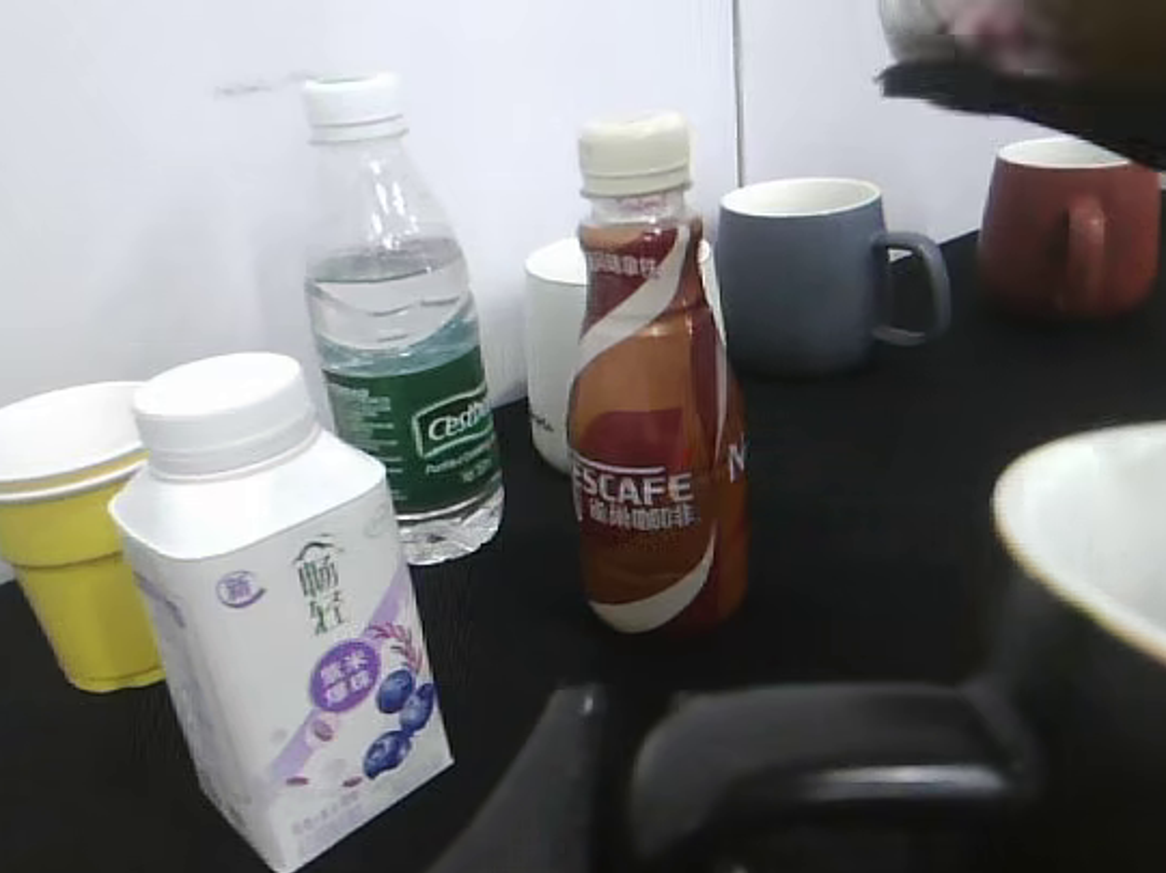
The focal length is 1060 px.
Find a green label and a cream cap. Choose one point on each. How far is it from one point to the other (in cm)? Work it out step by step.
Green label: at (421, 432), depth ~ 37.4 cm
Cream cap: at (636, 156), depth ~ 28.8 cm
Offset in the image plane ~ 10.2 cm
Depth offset = 37.4 - 28.8 = 8.6 cm
Straight-line distance = sqrt(offset in the image plane**2 + depth offset**2) = sqrt(10.2**2 + 8.6**2) = 13.3 cm
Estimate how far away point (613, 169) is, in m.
0.291
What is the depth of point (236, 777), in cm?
25.6
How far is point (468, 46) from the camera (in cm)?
47.5
